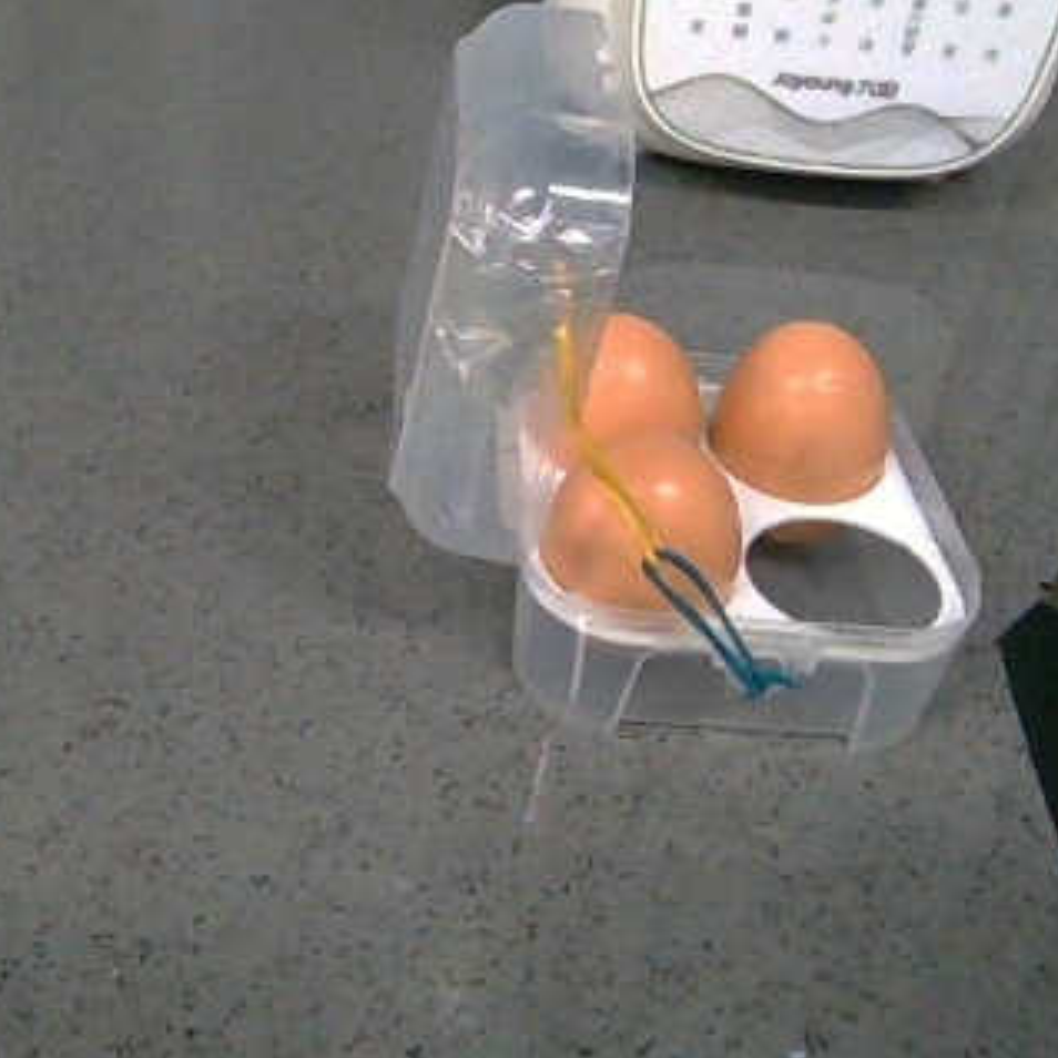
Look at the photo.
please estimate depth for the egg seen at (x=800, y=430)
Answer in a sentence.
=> The egg seen at (x=800, y=430) sits about 31.0 centimeters away.
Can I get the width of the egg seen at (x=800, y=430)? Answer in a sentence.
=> It measures about 4.0 centimeters.
